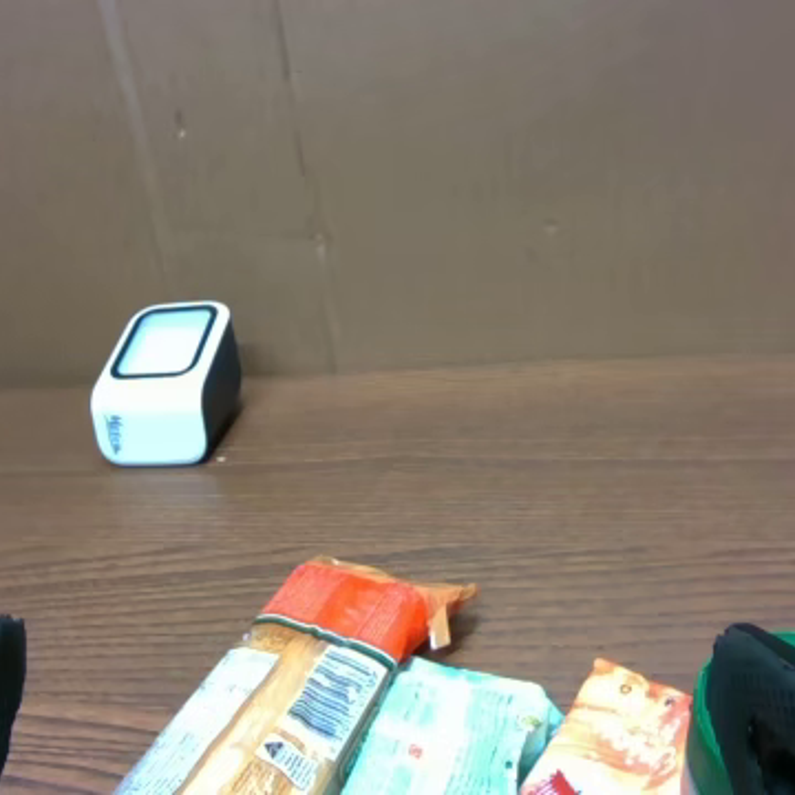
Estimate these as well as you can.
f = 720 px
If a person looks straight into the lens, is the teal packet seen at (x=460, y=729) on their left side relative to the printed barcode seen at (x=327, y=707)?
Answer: yes
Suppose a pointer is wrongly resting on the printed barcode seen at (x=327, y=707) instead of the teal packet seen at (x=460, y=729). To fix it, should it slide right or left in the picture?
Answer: right
